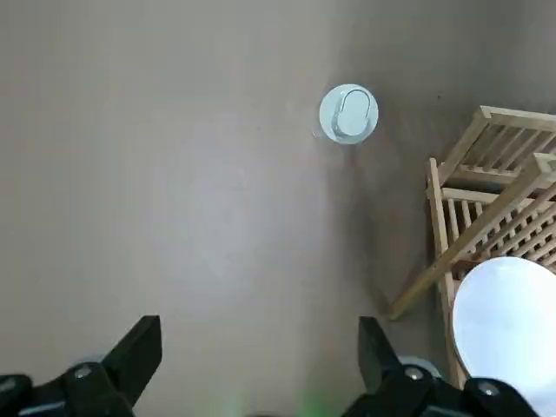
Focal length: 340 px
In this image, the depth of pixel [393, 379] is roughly 9.5 cm.
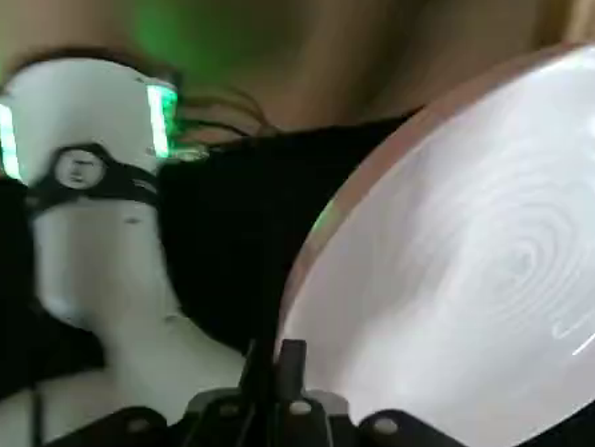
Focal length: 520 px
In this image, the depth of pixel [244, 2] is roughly 46.5 cm.
